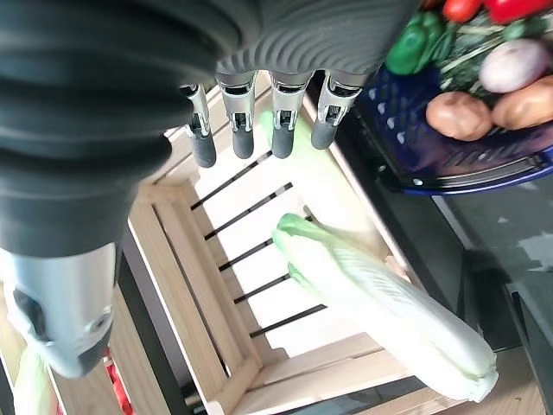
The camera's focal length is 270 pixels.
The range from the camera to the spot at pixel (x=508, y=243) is 63 cm.
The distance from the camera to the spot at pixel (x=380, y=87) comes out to 46 cm.
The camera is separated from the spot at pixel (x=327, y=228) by 41 cm.
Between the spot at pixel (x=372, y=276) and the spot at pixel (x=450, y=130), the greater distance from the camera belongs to the spot at pixel (x=450, y=130).
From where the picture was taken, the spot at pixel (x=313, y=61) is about 9 cm away.
